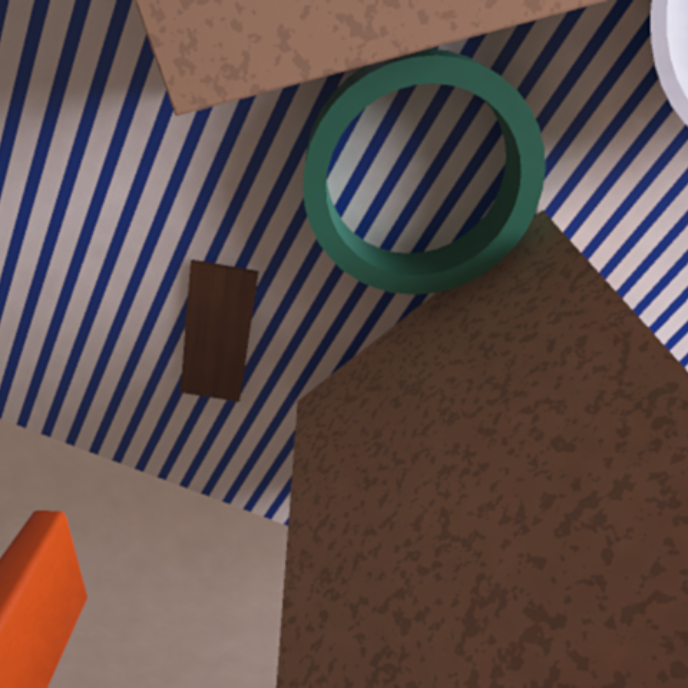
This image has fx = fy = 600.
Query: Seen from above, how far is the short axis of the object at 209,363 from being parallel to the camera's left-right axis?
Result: 14 deg.
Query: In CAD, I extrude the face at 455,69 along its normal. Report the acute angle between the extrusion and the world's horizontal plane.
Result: 90 deg.
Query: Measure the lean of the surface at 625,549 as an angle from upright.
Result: 0 deg.
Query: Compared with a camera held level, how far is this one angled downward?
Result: 58 deg.
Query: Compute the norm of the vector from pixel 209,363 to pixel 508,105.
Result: 0.180 m.
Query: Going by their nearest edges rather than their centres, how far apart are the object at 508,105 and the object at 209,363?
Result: 0.037 m.
